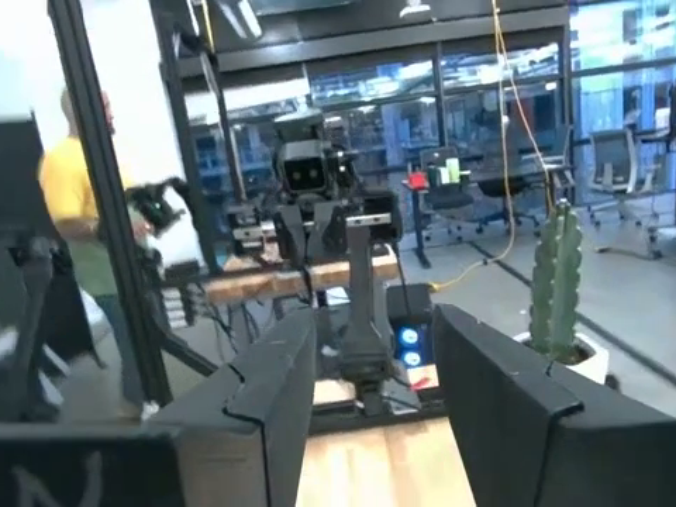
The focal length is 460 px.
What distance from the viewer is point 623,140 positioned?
15.041ft

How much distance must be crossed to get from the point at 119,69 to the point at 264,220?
3675mm

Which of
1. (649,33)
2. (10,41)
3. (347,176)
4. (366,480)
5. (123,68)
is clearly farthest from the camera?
(649,33)

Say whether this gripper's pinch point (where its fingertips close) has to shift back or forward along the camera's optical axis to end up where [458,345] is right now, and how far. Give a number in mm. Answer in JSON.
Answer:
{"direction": "back", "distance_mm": 20}

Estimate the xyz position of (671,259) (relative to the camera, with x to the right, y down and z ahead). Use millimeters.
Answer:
(2668, 51, 3626)

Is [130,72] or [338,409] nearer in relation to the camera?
[338,409]

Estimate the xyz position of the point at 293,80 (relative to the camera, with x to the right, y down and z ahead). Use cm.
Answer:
(-47.4, -184.4, 487.6)

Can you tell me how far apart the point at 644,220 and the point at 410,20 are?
9.708 feet

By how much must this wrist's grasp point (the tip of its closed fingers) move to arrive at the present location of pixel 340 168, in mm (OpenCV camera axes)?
(-9, -114, 410)

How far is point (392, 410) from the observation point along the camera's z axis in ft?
2.644

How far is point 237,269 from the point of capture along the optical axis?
1983 millimetres

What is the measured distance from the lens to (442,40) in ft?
15.132

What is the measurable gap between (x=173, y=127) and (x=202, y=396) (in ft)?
13.068

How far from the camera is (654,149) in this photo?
4410 mm

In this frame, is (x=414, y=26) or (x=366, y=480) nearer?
(x=366, y=480)

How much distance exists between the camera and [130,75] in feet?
11.635

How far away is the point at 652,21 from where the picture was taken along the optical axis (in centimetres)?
431.2

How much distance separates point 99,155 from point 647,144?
5053 millimetres

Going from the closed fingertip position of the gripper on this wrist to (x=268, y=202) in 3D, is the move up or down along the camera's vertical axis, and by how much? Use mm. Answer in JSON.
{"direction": "up", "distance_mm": 75}

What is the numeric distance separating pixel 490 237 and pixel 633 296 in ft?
6.311

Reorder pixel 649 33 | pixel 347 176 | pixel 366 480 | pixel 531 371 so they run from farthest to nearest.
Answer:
pixel 649 33, pixel 366 480, pixel 347 176, pixel 531 371

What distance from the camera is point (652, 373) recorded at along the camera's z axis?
7.304 feet

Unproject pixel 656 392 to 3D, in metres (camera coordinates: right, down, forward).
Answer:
(1.470, 0.639, 2.092)

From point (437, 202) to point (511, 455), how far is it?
15.028ft

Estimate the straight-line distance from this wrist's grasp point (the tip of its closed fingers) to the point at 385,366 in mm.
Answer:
717

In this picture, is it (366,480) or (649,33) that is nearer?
(366,480)

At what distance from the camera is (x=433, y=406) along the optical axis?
81.5 centimetres
